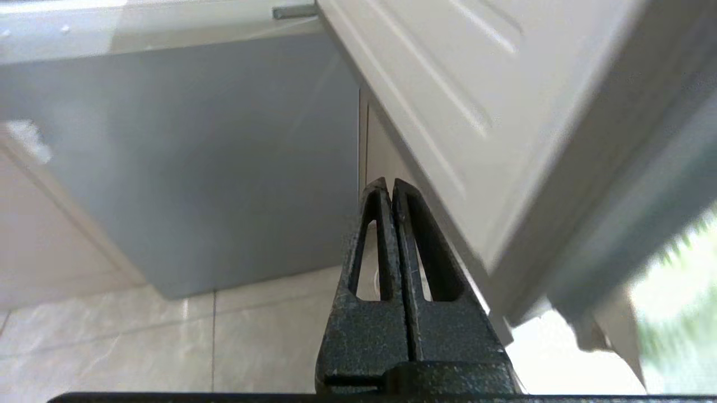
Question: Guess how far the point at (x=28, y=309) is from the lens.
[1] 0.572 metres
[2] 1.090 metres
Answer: [2] 1.090 metres

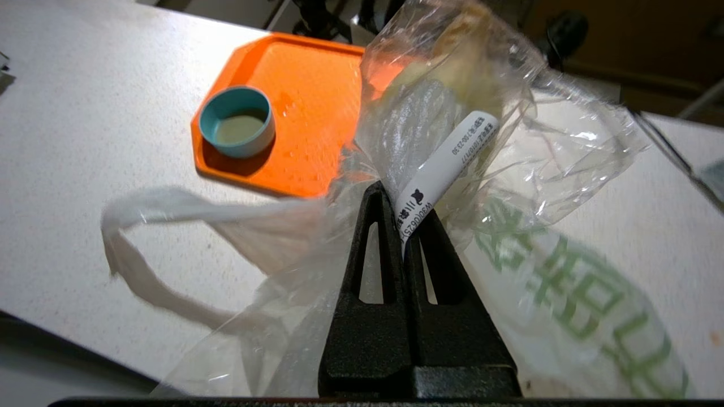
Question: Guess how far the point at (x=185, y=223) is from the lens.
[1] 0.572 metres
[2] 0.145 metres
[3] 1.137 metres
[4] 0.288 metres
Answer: [1] 0.572 metres

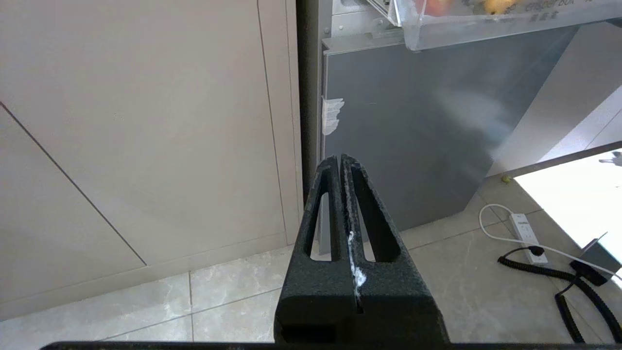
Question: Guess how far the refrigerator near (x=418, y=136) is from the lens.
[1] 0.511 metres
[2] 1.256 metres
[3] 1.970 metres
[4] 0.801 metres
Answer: [4] 0.801 metres

